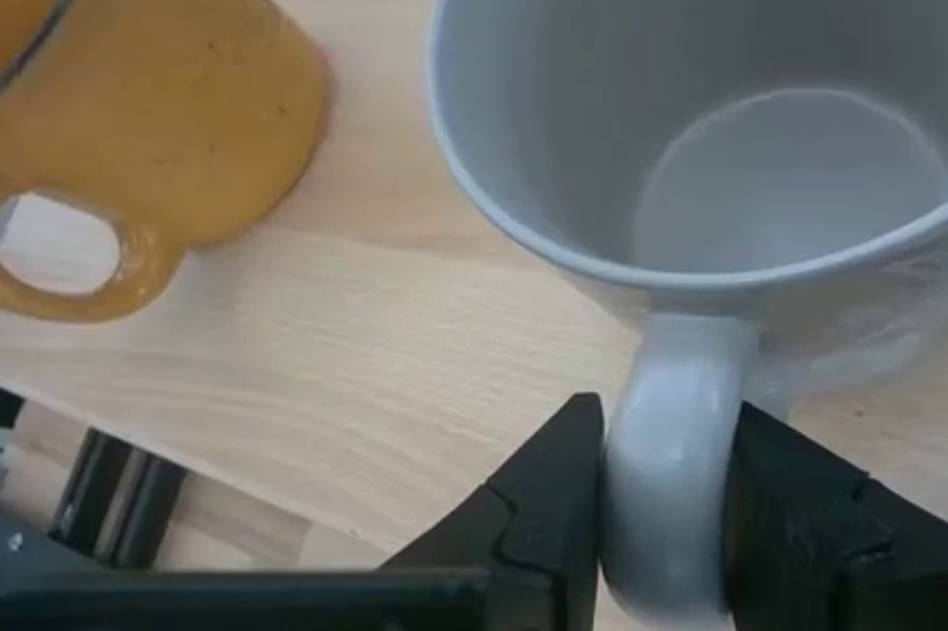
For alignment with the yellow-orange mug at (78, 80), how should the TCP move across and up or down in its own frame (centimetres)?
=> 14 left, then 4 up
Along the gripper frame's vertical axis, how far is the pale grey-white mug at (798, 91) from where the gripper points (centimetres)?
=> 4 up
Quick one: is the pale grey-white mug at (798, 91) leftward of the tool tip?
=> no
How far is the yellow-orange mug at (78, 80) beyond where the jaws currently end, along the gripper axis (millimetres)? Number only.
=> 95
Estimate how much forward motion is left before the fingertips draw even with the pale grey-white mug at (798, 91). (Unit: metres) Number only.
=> 0.08
